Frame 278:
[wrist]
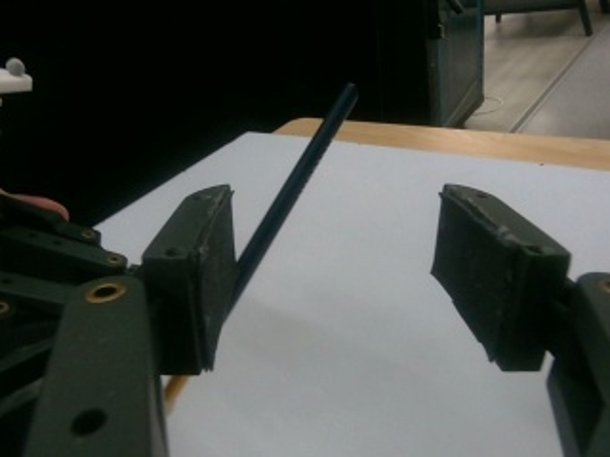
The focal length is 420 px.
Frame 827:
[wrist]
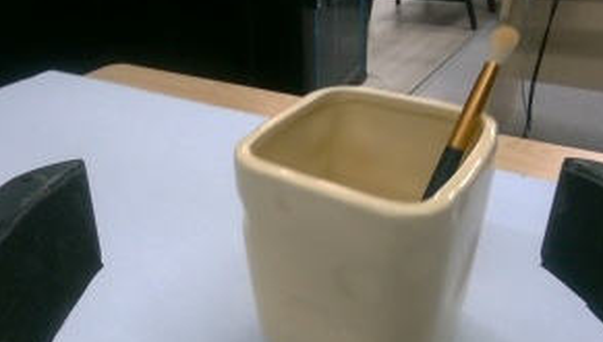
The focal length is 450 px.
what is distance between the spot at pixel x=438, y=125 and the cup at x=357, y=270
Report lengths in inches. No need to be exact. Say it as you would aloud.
Three inches
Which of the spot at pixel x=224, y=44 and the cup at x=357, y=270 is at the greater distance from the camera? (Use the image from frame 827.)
The spot at pixel x=224, y=44
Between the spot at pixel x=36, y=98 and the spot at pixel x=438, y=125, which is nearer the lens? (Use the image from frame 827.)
The spot at pixel x=438, y=125
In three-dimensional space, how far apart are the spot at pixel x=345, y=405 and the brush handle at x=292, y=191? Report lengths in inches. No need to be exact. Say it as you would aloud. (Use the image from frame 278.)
Six inches
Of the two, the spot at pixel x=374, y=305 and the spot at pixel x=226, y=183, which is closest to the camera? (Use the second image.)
The spot at pixel x=374, y=305
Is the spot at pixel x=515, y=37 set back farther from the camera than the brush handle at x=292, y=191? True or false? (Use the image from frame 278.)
True
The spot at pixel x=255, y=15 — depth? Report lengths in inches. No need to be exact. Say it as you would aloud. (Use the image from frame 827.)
Fifty-six inches
